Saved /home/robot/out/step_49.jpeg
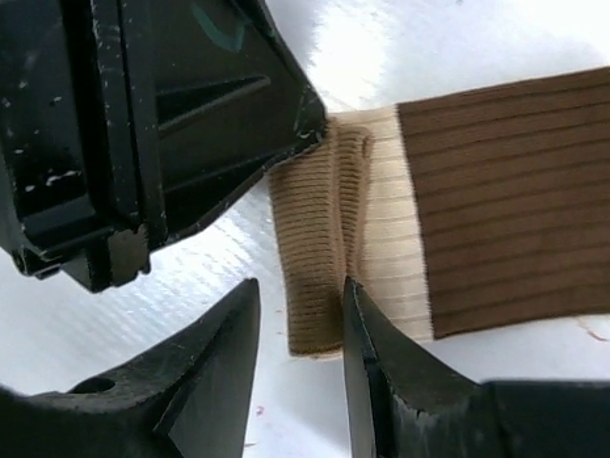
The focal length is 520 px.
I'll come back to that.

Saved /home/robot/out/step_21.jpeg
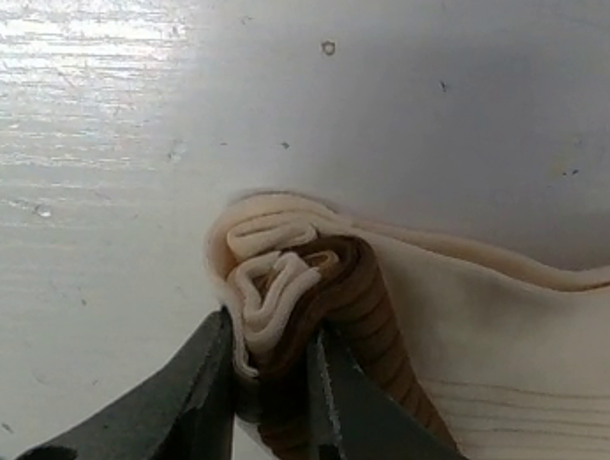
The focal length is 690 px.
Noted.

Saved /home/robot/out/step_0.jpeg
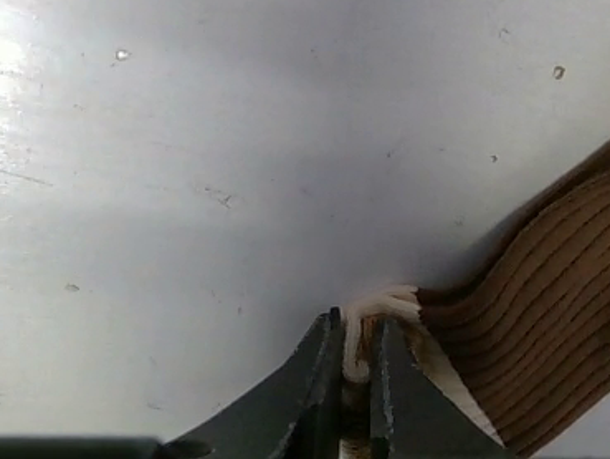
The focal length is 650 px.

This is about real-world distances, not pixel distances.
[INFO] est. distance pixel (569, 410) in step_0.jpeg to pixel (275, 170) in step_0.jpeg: 11 centimetres
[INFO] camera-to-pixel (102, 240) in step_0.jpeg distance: 13 centimetres
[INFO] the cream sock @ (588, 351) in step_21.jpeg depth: 18 centimetres
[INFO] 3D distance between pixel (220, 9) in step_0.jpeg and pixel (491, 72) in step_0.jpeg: 6 centimetres
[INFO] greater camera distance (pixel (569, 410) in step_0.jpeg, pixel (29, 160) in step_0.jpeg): pixel (569, 410) in step_0.jpeg
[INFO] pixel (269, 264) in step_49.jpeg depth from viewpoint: 18 centimetres
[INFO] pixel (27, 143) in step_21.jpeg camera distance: 15 centimetres
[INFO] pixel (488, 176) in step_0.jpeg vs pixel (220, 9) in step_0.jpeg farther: pixel (488, 176) in step_0.jpeg
